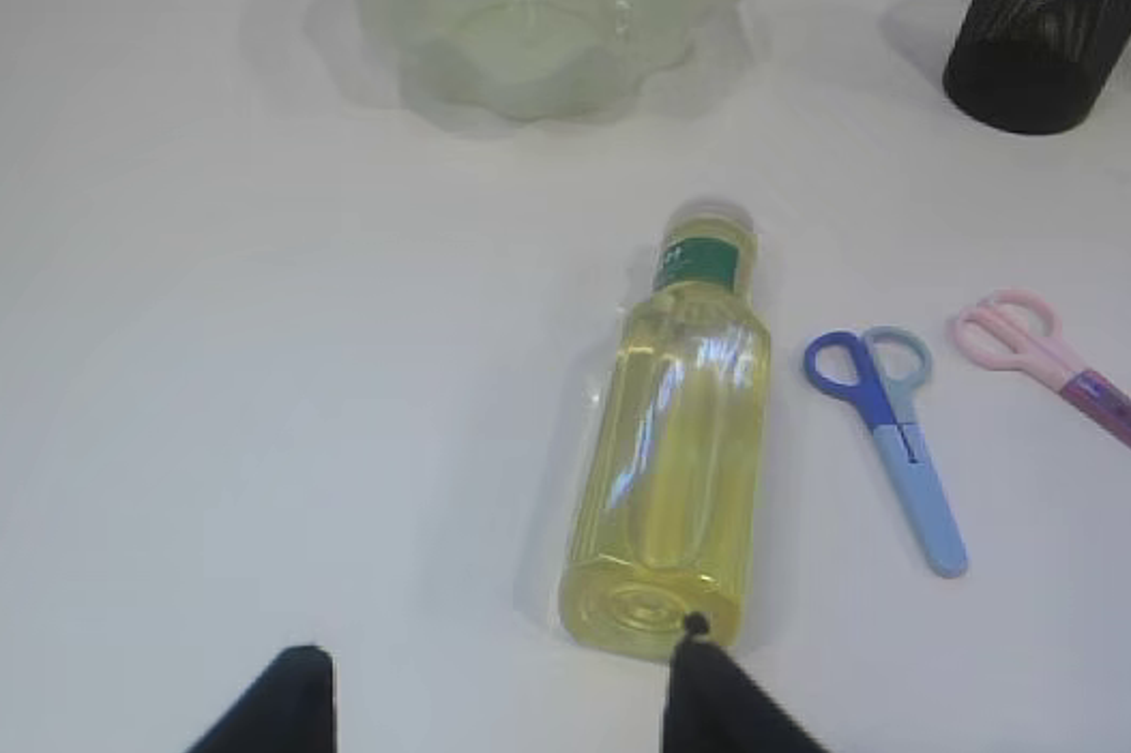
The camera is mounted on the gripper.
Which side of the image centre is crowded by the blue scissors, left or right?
right

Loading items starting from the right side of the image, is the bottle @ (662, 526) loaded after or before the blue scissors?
after

